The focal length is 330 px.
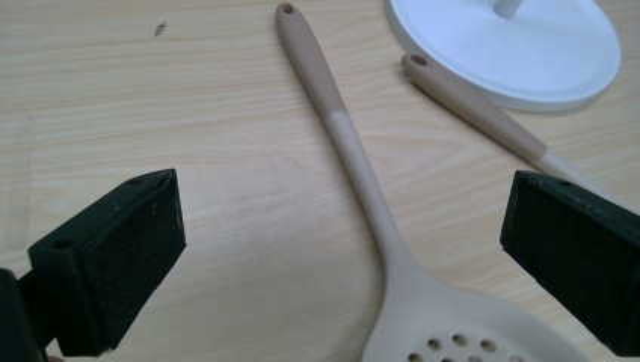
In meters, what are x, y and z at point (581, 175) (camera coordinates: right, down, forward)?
(0.177, -0.004, 0.219)

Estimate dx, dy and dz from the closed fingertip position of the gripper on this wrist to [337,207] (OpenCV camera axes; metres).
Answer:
(0.001, 0.014, 0.084)

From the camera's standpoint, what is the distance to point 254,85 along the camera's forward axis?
22.9 cm

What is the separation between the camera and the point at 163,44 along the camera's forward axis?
0.236 meters

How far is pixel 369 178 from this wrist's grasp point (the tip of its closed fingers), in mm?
79

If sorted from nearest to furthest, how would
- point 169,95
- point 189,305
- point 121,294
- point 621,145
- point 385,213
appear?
point 121,294 < point 189,305 < point 385,213 < point 169,95 < point 621,145

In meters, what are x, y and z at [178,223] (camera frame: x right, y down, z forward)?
(-0.039, 0.012, 0.090)

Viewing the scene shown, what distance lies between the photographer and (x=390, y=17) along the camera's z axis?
0.909ft

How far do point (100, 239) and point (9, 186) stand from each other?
0.561 ft

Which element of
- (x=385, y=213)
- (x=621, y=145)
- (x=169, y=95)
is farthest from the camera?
(x=621, y=145)

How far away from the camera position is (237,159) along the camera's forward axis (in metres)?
0.201

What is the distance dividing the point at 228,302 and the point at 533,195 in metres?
0.141

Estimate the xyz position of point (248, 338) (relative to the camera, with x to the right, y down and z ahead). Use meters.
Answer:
(-0.035, 0.076, 0.158)

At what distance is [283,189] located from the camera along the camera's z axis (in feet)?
0.644

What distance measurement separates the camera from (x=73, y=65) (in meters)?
0.217

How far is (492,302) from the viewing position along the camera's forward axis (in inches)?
6.63

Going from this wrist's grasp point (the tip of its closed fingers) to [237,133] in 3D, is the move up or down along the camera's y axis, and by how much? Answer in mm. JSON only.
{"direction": "up", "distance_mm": 33}

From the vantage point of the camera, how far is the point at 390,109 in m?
0.235

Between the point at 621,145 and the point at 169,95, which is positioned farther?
the point at 621,145

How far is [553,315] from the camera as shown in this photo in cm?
18.2

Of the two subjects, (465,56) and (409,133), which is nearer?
(409,133)

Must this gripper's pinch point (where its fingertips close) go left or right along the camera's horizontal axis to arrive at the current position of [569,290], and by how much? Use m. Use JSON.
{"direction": "right", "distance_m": 0.047}

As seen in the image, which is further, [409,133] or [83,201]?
[409,133]

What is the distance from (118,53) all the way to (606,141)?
365 millimetres

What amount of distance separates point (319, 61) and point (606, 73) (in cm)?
24.0

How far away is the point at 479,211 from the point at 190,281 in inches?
6.86

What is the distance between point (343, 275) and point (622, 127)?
0.258 metres
